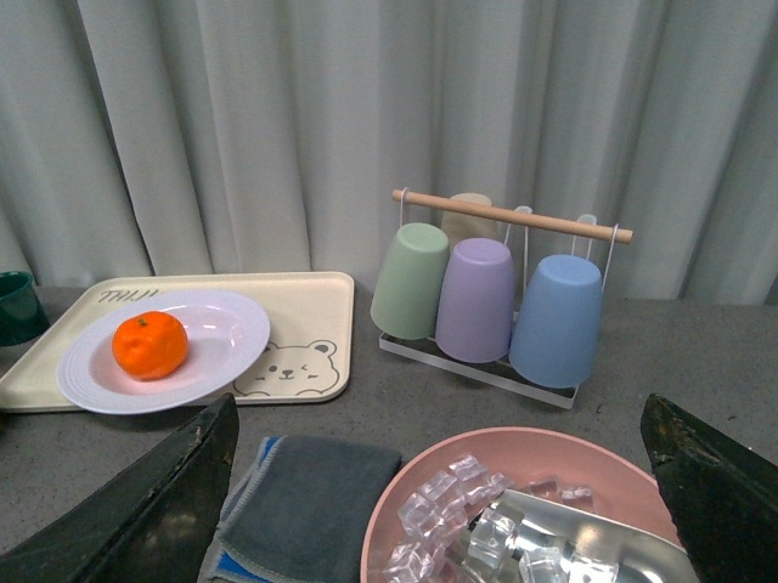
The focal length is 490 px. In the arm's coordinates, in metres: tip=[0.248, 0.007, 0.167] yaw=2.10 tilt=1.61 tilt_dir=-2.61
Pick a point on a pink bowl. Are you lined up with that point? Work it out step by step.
Pink bowl: pixel (523, 447)
Going straight down, the gripper lands: below the image
Gap right in the image ~ 0.076 m
Gap up in the image ~ 0.161 m
Image right, in the arm's axes = (cos(yaw), sin(yaw)) = (cos(2.10), sin(2.10)) = (-0.505, 0.863)
Image up, in the arm's axes = (-sin(yaw), cos(yaw)) = (-0.863, -0.505)
Move = gap right * image right + gap up * image up = 0.076 * (-0.505, 0.863) + 0.161 * (-0.863, -0.505) = (-0.177, -0.016) m
Target = tip + move = (0.248, 0.007) + (-0.177, -0.016) = (0.071, -0.009) m
Length of the move = sqrt((-0.177)**2 + (-0.016)**2) = 0.178 m
Lined up (within 0.02 m)? 0.178 >= 0.02, so no
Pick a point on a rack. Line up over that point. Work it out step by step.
Rack: pixel (513, 216)
Going straight down, the gripper lands: below the image
Gap right in the image ~ 0.112 m
Gap up in the image ~ 0.387 m
Image right, in the arm's axes = (cos(yaw), sin(yaw)) = (cos(2.10), sin(2.10)) = (-0.505, 0.863)
Image up, in the arm's axes = (-sin(yaw), cos(yaw)) = (-0.863, -0.505)
Move = gap right * image right + gap up * image up = 0.112 * (-0.505, 0.863) + 0.387 * (-0.863, -0.505) = (-0.391, -0.099) m
Target = tip + move = (0.248, 0.007) + (-0.391, -0.099) = (-0.143, -0.092) m
Length of the move = sqrt((-0.391)**2 + (-0.099)**2) = 0.403 m
Lined up before moving (within 0.02 m)? 0.403 >= 0.02, so no
